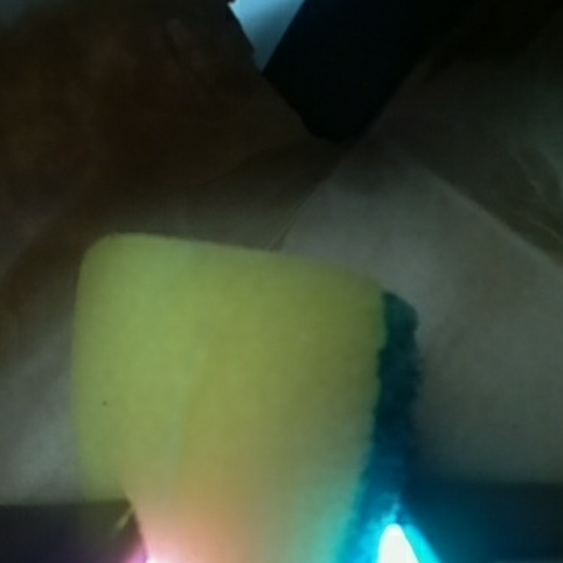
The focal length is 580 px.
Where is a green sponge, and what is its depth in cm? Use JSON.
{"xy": [244, 379], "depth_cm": 6.8}
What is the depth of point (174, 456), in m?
0.07
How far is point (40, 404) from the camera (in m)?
0.07
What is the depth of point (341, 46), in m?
0.07
